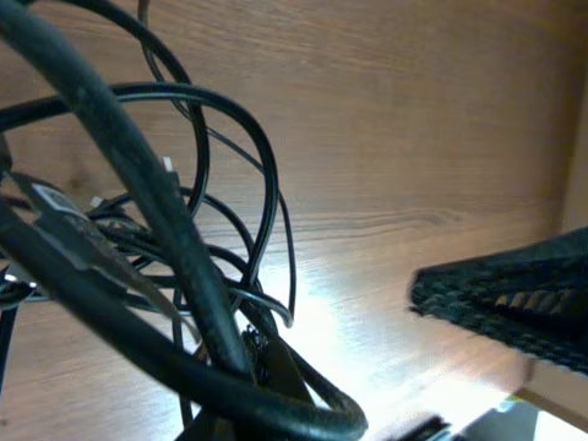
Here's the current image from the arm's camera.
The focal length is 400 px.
(1) Tell me the distance from the camera to the surface at (91, 170).
A) 18.8 inches
B) 10.3 inches
Solution: B)
(2) Tell me the distance from the camera to the surface at (112, 34).
A) 10.0 inches
B) 15.0 inches
C) 6.7 inches
D) 4.4 inches
Solution: A)
(3) Tell me the distance from the camera to the surface at (439, 368).
A) 6.4 inches
B) 23.7 inches
C) 3.3 inches
D) 12.3 inches
Solution: B)
(4) Tell me the distance from the camera to the surface at (32, 145).
A) 5.5 inches
B) 9.3 inches
C) 3.3 inches
Solution: B)
